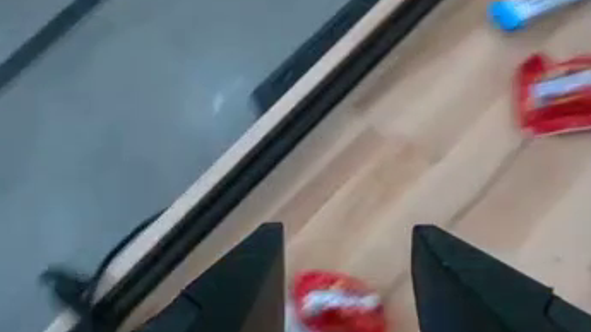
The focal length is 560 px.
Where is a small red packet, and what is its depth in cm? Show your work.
Position in the image: (338, 305)
Edge pixels: (294, 295), (385, 319)
Span in the image = √((385 - 294)² + (319 - 295)²) = 94 px
True span ≈ 6.8 cm
Depth = focal length · true span / span in the image = 560 · 6.8 / 94 = 40.5 cm
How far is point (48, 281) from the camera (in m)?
0.43
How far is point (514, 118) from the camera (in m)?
0.45
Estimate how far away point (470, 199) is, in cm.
43.2
